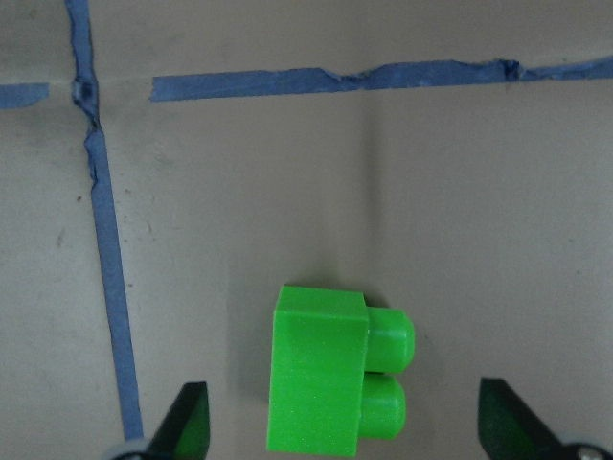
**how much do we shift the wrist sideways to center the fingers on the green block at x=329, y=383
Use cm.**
left by 0.3 cm

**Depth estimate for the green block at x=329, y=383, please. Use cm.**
approximately 17.8 cm

